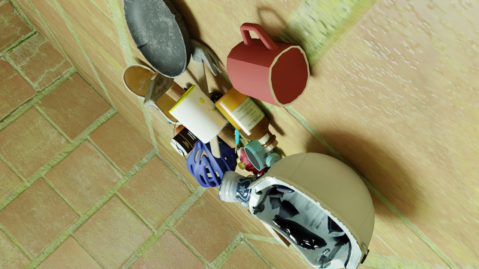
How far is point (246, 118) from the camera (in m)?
0.703
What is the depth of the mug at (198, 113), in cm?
75.1
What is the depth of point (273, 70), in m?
0.467
